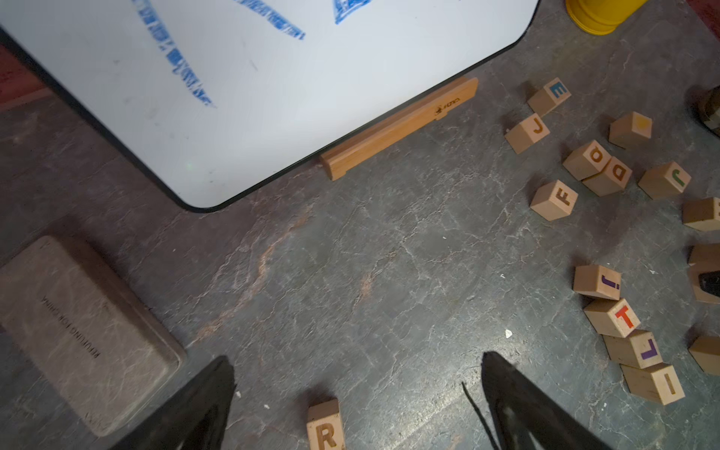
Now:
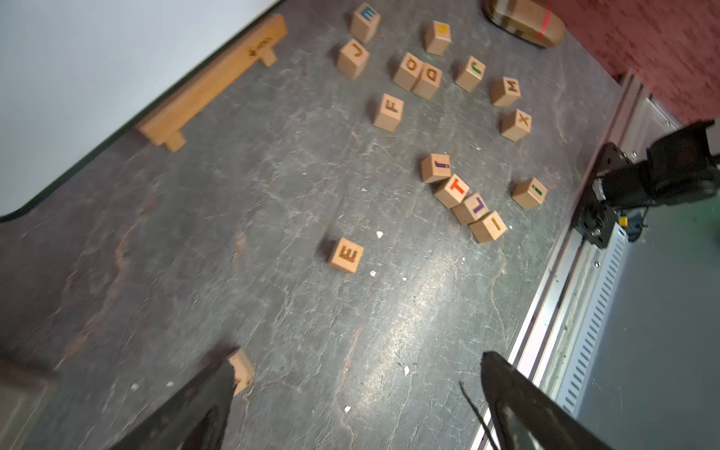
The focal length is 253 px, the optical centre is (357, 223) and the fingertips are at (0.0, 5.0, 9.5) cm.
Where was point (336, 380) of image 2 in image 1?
out of view
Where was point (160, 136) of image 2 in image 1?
[336, 169]
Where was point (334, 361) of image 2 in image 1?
out of view
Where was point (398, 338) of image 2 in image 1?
out of view
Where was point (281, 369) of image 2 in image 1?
[369, 442]
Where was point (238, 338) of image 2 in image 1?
[337, 389]
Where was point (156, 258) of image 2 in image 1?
[291, 275]
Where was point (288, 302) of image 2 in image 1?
[394, 371]
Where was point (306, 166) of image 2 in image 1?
[447, 230]
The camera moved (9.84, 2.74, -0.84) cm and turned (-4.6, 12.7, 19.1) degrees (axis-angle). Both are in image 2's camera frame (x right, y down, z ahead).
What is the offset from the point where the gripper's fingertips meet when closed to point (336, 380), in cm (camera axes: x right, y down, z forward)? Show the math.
Match in image 1: out of view, so can't triangulate
Estimated depth ≈ 28.5 cm
Right of the camera ≈ -2.3 cm
Down from the camera ≈ 16.6 cm
Offset = (right, down, depth) - fingertips = (-2.3, 16.6, 28.5) - (0.0, 5.0, 9.5) = (-2.3, 11.6, 19.0) cm
Is that point where the fingertips would close? no
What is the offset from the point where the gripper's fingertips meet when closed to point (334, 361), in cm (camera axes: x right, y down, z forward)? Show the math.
Match in image 1: out of view, so can't triangulate
Estimated depth ≈ 28.8 cm
Right of the camera ≈ -2.6 cm
Down from the camera ≈ 14.8 cm
Offset = (right, down, depth) - fingertips = (-2.6, 14.8, 28.8) - (0.0, 5.0, 9.5) = (-2.6, 9.8, 19.3) cm
Is that point where the fingertips would close? no
